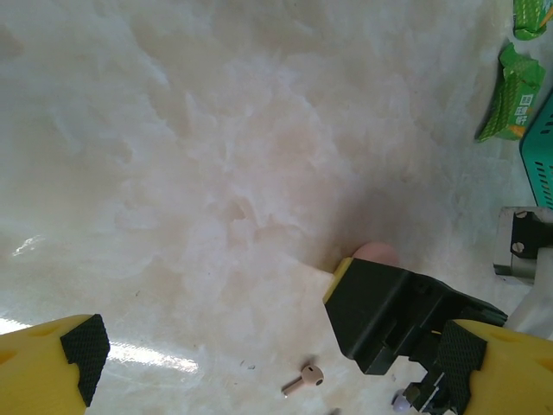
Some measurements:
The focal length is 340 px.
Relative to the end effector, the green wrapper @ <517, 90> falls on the right.
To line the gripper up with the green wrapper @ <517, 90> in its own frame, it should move 21.1 cm right and 3.8 cm up.
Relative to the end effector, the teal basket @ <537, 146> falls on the right.
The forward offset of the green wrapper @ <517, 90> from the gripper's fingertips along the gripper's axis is 24.0 cm.
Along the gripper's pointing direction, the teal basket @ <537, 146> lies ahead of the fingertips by 26.6 cm.
